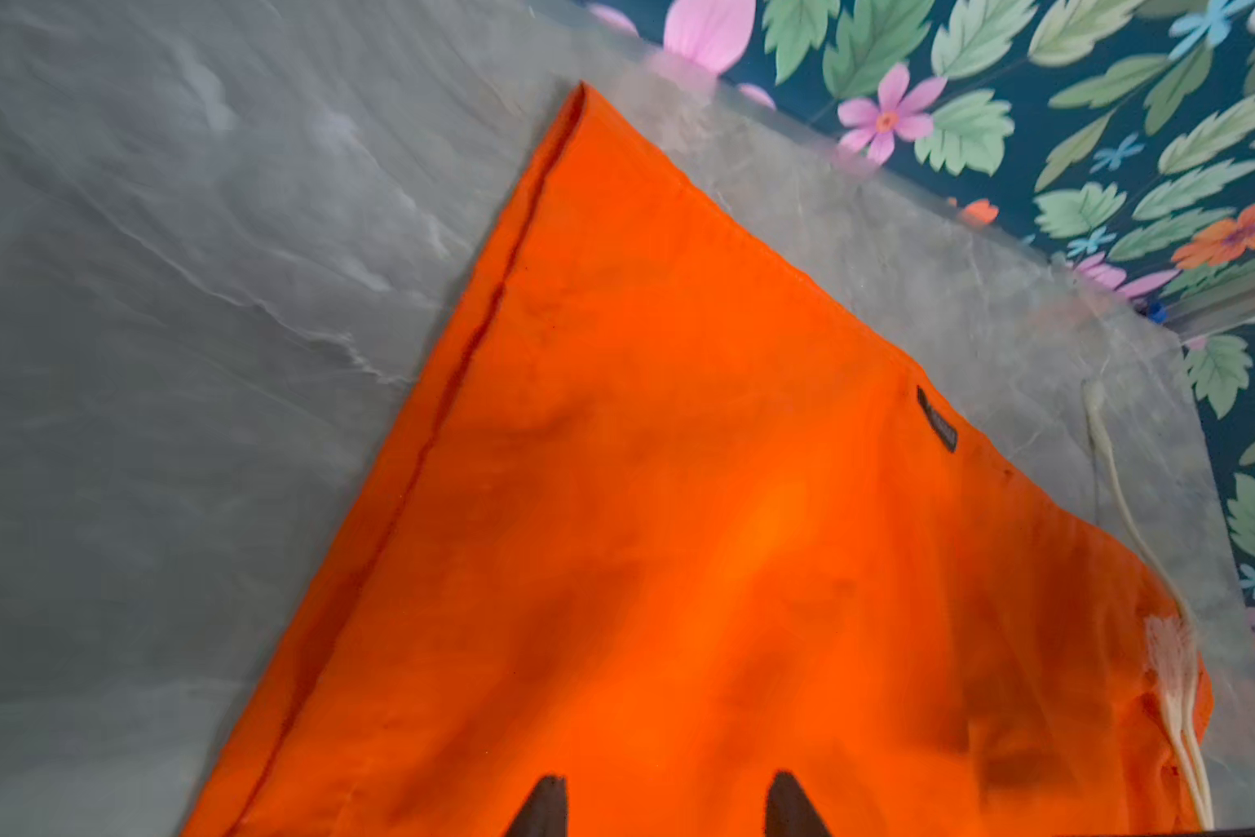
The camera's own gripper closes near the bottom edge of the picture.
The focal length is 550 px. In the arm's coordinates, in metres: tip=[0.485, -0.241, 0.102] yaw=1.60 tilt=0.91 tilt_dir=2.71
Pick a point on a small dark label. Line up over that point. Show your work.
Small dark label: at (943, 428)
Going straight down, the gripper lands at: (534, 763)
Error right in the image ≈ 0.206 m
Error up in the image ≈ 0.139 m
Image right, in the arm's axes = (cos(yaw), sin(yaw)) = (cos(1.60), sin(1.60)) = (-0.029, 1.000)
Image up, in the arm's axes = (-sin(yaw), cos(yaw)) = (-1.000, -0.029)
Move = error right * image right + error up * image up = 0.206 * (-0.029, 1.000) + 0.139 * (-1.000, -0.029) = (-0.145, 0.202) m
New position = tip + move = (0.485, -0.241) + (-0.145, 0.202) = (0.340, -0.039) m
Distance to move = sqrt((-0.145)^2 + 0.202^2) = 0.249 m
Already lined up (within 0.02 m)? 0.249 >= 0.02, so no
